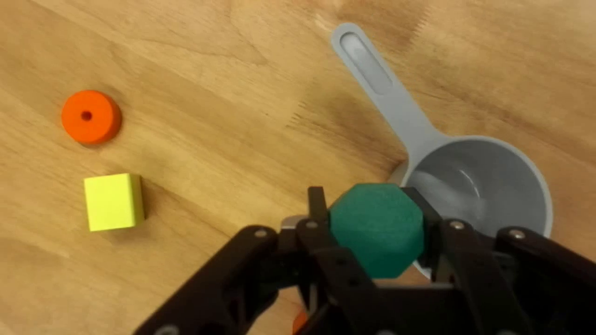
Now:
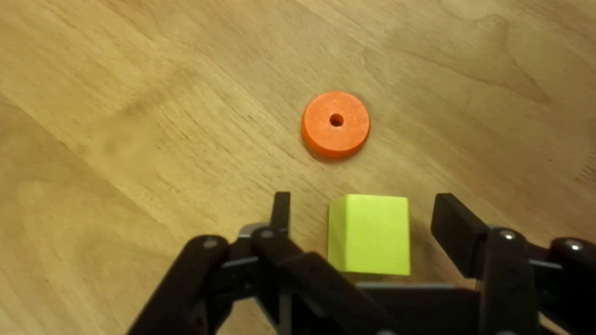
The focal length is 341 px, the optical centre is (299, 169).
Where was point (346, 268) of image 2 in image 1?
[90, 229]
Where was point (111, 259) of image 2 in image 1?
out of view
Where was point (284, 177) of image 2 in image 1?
[63, 165]
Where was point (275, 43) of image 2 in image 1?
[34, 52]
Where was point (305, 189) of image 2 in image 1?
[81, 172]
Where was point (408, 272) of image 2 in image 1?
[132, 225]
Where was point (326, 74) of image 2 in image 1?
[82, 72]
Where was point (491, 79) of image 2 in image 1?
[218, 52]
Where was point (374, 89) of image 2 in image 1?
[123, 78]
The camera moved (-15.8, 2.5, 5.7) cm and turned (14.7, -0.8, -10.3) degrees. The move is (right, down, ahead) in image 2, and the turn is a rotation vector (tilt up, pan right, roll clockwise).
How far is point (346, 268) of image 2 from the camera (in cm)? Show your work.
Same point in image 1: (90, 229)
Lens distortion: small
Corrected for the turn = (90, 229) rotated by (-14.7, 0.8, 10.3) degrees = (67, 282)
Parallax in x = 67 - 346 = -279 px
Pixels from centre = 67 - 299 = -232 px
Depth = (focal length * move right - pixels from centre * move ahead) / parallax = (341 * (-15.8) - (-232) * 5.7) / (-279) = (-5387.8 - (-1322.4)) / (-279) = -4065.4 / (-279) = 14.6 cm
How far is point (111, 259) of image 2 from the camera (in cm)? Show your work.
Same point in image 1: out of view, so can't triangulate
Estimated depth ≈ 17.2 cm
